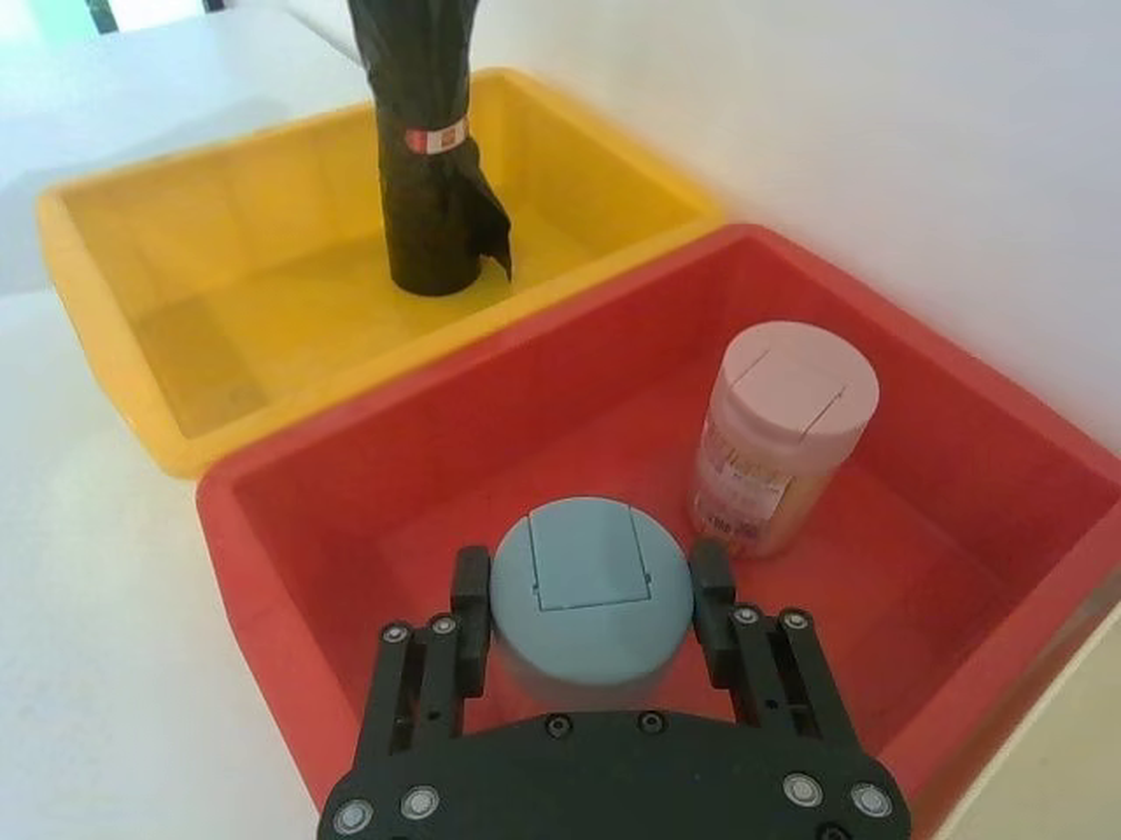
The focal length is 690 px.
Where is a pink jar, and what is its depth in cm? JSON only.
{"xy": [780, 440], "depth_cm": 20.9}
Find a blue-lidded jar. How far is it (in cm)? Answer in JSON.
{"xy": [582, 560], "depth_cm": 17.3}
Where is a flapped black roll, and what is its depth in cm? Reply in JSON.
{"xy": [430, 175], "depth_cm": 29.9}
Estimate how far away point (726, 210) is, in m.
0.305
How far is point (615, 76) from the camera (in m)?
0.348
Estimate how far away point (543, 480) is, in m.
0.283
